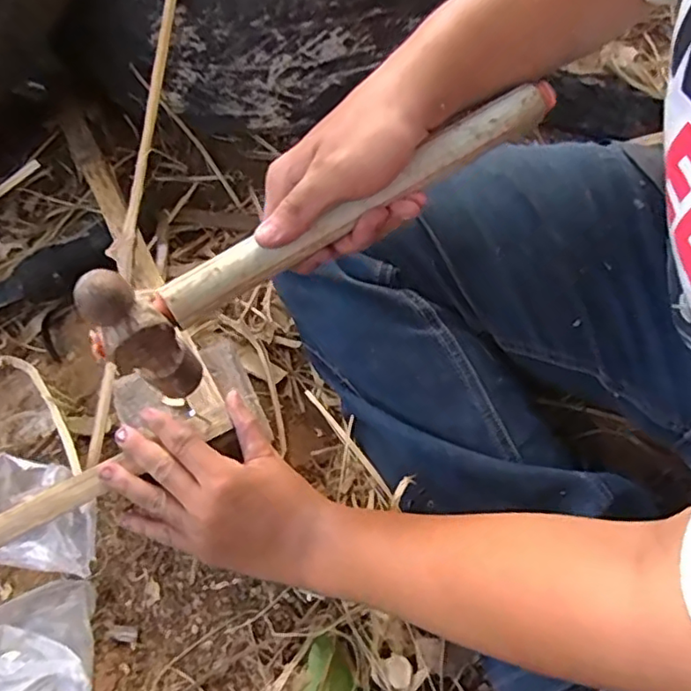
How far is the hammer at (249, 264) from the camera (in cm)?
34.1
